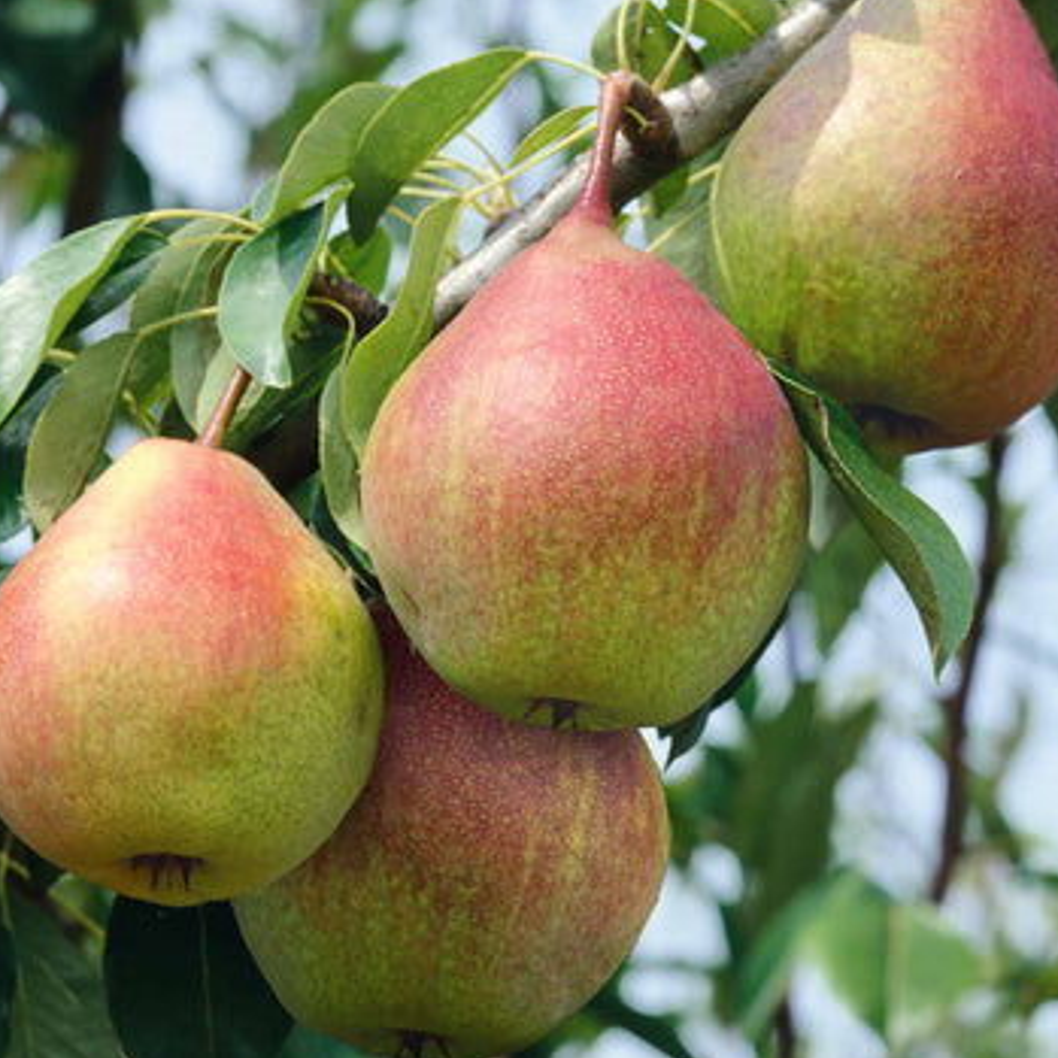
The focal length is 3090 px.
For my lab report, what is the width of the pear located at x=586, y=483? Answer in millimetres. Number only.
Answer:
70
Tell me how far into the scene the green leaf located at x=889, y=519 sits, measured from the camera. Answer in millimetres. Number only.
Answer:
496
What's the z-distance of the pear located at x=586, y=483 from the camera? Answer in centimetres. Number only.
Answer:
48
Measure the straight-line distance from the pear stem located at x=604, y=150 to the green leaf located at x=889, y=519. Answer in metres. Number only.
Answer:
0.09
